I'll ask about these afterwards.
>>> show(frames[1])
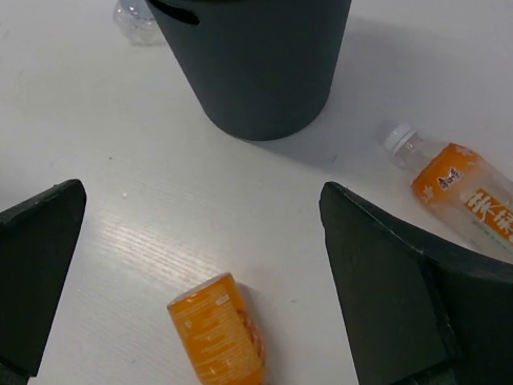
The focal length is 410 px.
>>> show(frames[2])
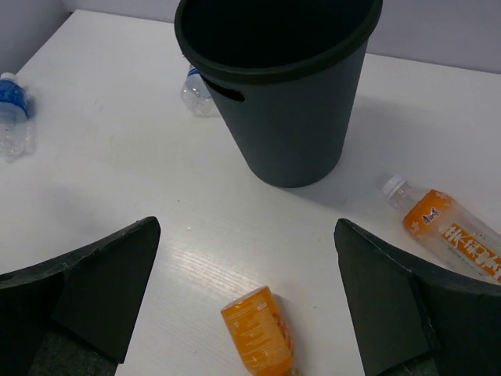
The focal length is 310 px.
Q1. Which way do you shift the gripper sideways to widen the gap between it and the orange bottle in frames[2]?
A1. left

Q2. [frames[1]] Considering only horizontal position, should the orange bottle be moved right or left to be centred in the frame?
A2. left

